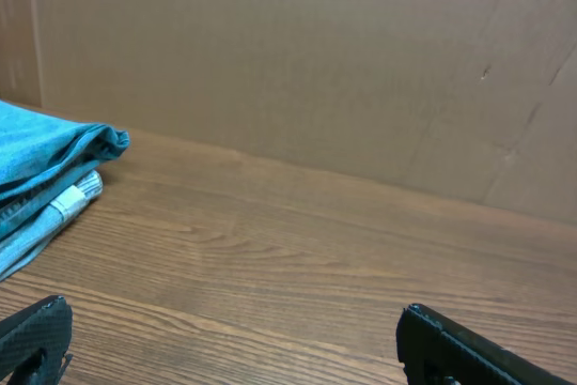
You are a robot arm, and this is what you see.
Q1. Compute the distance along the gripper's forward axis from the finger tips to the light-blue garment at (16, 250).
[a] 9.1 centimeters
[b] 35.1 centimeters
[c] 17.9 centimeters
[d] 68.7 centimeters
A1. c

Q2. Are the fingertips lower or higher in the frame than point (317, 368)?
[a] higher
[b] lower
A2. a

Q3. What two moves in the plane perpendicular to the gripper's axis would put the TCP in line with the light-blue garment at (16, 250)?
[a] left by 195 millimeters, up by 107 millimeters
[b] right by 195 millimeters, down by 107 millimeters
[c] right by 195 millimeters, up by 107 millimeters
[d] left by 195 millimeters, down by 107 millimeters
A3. d

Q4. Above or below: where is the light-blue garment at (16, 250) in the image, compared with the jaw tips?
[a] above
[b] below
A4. a

